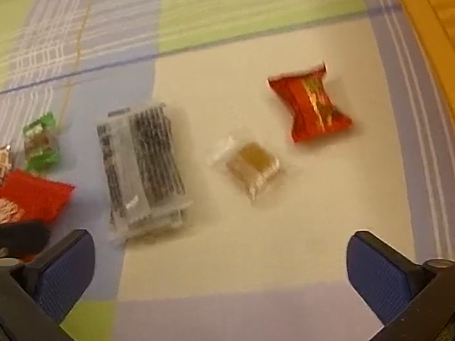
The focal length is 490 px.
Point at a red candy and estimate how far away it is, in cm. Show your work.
Location: (316, 116)
Endpoints: (298, 73), (324, 135)
Size in the image = sqrt((324 - 298)^2 + (135 - 73)^2) = 67 px
Physical size ≈ 3.7 cm
Distance = focal length * physical size / size in the image = 490 * 3.7 / 67 = 27.1 cm
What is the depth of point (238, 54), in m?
0.318
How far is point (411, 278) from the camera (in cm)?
9.3
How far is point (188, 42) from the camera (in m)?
0.340
